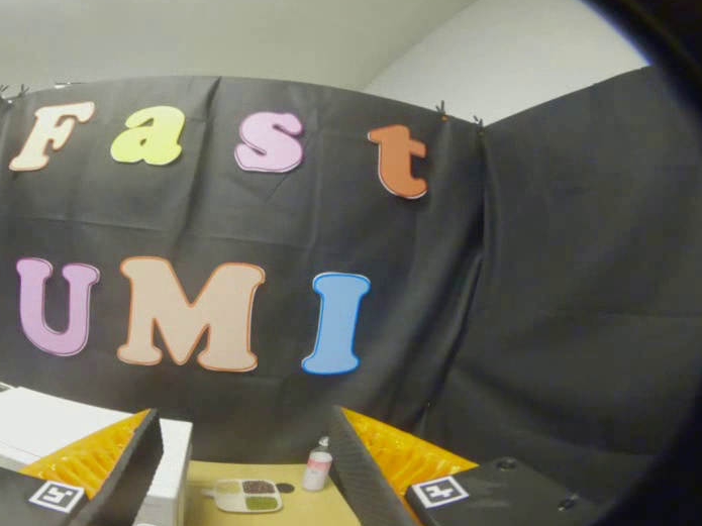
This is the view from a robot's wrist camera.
| distance camera to the food tray at (247, 496) (cm) | 53.8 |
| closest between the small bottle at (318, 466) and the spot at pixel (332, 96) | small bottle at (318, 466) |
| camera-to-spot at pixel (236, 420) distance (cm) | 70.8 |
| lens-to-spot at pixel (344, 212) distance (cm) | 85.4 |
| Euclidean distance the small bottle at (318, 466) to the spot at pixel (474, 276) (cm) | 74.0 |
| the spot at pixel (125, 173) depth value (cm) | 66.6 |
| the spot at pixel (474, 276) z distance from camera (cm) | 96.2 |
| measured depth of the spot at pixel (409, 145) (cm) | 95.4 |
